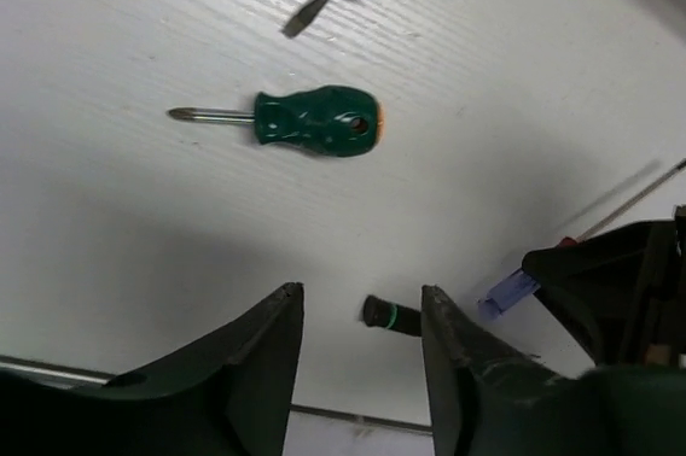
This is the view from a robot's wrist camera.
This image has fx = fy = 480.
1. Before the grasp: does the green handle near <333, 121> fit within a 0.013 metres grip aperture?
no
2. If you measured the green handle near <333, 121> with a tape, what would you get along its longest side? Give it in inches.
Looks like 2.3 inches.
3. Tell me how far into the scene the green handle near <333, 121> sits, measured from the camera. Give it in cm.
The camera is 21.8 centimetres from the green handle near <333, 121>.
